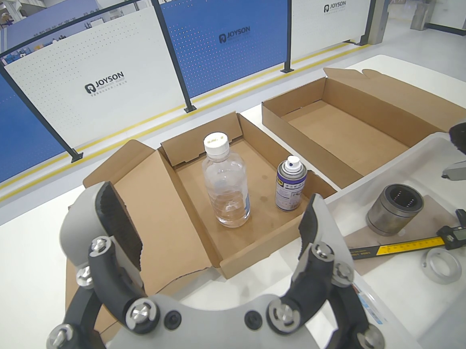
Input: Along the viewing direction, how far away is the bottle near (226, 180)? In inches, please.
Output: about 10.1 in
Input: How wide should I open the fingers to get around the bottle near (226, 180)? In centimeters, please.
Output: about 5.8 cm
